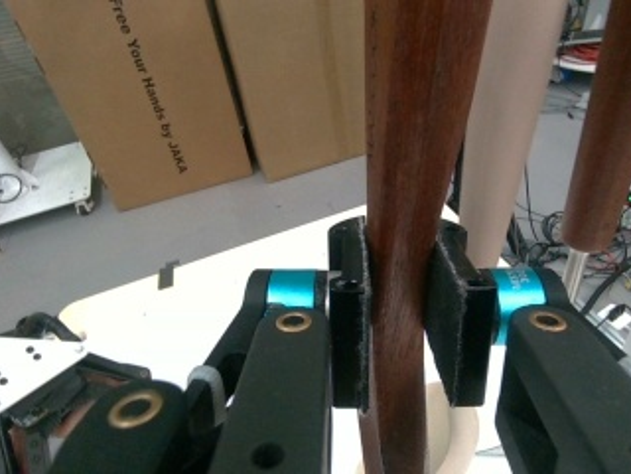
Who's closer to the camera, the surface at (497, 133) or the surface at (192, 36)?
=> surface at (497, 133)
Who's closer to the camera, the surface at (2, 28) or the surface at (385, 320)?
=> surface at (385, 320)
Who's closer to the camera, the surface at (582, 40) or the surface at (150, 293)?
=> surface at (150, 293)
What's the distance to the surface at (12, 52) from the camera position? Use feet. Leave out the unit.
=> 7.5
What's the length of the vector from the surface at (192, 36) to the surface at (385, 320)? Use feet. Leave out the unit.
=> 5.9
